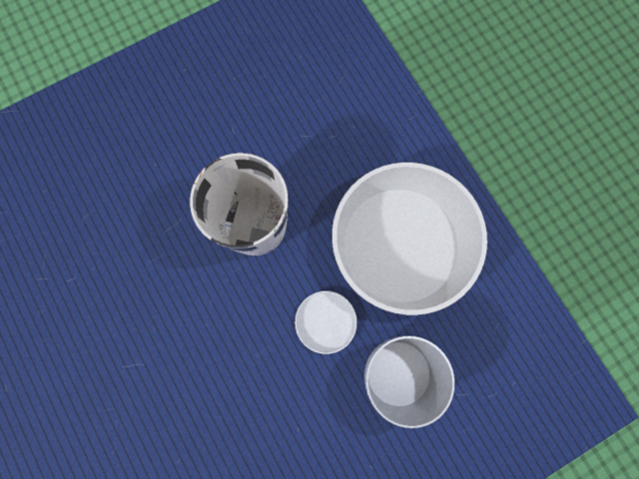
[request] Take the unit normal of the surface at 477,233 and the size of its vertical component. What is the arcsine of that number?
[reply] 9°.
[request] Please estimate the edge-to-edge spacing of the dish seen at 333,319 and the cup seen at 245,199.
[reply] 6cm.
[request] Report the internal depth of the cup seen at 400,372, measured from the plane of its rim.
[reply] 6cm.
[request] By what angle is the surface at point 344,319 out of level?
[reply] 0°.
